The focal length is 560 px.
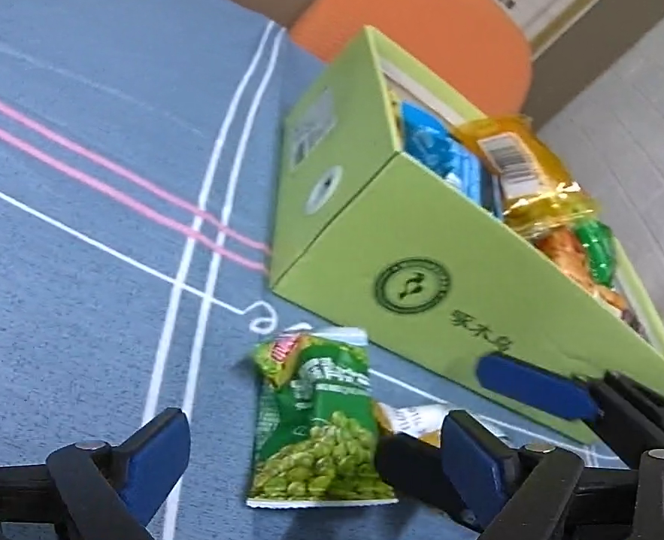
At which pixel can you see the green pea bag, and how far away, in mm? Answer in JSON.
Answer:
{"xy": [317, 429], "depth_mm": 183}

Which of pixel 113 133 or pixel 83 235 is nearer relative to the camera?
pixel 83 235

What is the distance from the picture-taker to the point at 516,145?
1.014 ft

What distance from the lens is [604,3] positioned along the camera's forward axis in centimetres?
100.0

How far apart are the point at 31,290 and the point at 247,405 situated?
0.292ft

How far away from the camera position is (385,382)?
0.27m

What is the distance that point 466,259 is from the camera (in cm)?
24.2

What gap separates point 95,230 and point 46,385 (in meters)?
0.07

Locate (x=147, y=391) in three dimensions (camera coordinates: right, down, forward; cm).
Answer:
(-6.1, 4.0, 17.7)

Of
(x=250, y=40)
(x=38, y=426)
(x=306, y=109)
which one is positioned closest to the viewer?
(x=38, y=426)

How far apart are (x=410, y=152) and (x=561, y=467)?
0.21m

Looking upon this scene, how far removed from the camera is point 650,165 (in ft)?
2.93

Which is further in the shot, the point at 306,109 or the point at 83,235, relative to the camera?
the point at 306,109

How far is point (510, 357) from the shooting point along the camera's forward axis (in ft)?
0.89

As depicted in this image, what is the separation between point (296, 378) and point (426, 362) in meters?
0.11

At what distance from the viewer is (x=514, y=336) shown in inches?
10.94

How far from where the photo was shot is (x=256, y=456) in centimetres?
18.9

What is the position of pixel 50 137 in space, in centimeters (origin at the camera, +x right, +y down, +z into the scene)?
(-12.2, -5.9, 21.7)
